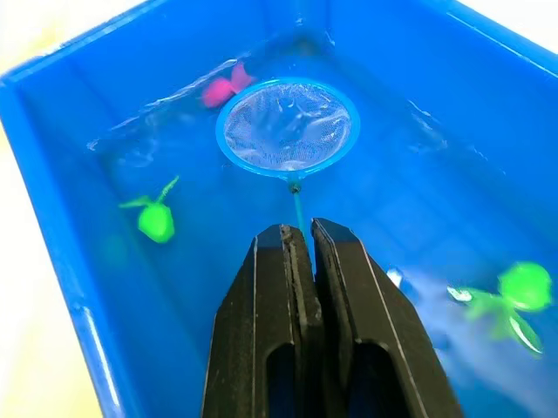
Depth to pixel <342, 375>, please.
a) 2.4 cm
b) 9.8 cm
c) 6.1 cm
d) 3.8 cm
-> c)
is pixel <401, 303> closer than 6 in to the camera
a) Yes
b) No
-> a)
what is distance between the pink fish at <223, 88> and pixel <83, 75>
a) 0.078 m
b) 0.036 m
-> a)
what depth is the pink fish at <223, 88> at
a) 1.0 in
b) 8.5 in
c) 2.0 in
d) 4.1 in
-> b)
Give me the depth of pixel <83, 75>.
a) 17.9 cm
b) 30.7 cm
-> a)
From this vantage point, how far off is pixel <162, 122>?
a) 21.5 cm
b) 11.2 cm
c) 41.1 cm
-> a)
